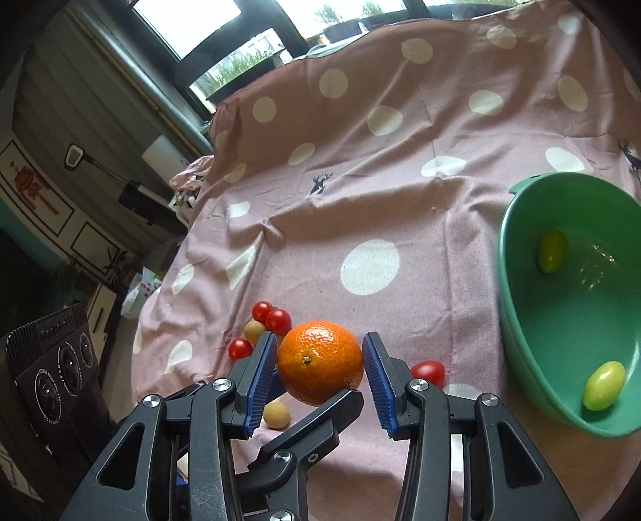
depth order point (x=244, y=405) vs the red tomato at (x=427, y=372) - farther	The red tomato at (x=427, y=372)
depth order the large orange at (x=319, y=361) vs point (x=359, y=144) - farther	Point (x=359, y=144)
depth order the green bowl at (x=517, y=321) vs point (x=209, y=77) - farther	Point (x=209, y=77)
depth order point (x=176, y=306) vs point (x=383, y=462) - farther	Point (x=176, y=306)
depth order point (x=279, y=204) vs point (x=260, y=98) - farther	Point (x=260, y=98)
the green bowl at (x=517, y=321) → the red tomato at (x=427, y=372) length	0.082 m
